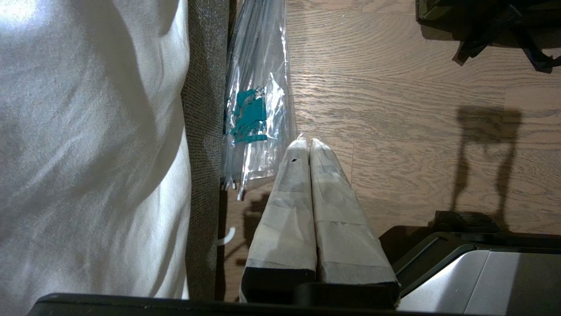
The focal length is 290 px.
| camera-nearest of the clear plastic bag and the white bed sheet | the white bed sheet |
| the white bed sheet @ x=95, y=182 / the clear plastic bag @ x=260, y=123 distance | 35.1 cm |
